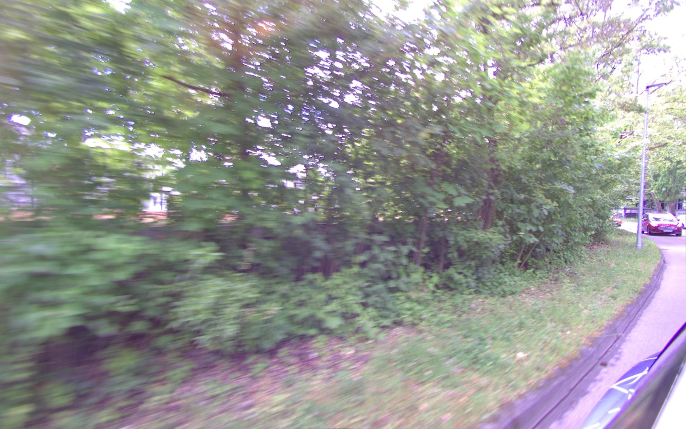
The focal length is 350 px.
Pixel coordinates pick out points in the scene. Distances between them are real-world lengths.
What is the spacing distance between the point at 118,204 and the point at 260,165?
110 centimetres

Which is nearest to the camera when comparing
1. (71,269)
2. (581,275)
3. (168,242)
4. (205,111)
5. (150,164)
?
(205,111)

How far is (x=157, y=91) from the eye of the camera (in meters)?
2.87

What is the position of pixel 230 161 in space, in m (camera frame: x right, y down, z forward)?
(-0.90, -0.39, 2.97)

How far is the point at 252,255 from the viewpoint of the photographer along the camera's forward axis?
4.44 metres

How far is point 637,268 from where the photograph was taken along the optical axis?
8.34 metres

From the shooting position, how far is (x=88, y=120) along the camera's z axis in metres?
2.20

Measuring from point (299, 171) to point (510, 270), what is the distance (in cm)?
500

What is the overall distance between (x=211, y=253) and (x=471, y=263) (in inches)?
163

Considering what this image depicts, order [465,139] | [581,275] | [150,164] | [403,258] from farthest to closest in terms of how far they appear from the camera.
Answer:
[581,275] > [403,258] > [465,139] > [150,164]

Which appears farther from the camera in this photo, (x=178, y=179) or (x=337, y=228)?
(x=337, y=228)

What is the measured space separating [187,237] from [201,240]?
0.12 metres

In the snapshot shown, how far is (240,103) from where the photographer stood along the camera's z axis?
279 centimetres

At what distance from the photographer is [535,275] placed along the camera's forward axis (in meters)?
7.32

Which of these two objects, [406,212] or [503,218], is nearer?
[406,212]

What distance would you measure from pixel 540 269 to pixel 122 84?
7.79m

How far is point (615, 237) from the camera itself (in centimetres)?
1779

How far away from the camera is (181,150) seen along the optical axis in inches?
109

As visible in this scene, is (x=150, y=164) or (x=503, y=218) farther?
(x=503, y=218)

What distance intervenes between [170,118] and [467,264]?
494 centimetres

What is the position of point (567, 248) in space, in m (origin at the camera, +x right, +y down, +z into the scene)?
(6.48, 1.05, 10.05)

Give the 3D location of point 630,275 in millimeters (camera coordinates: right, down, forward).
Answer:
(6272, 1351, 7626)

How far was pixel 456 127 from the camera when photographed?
3872 millimetres
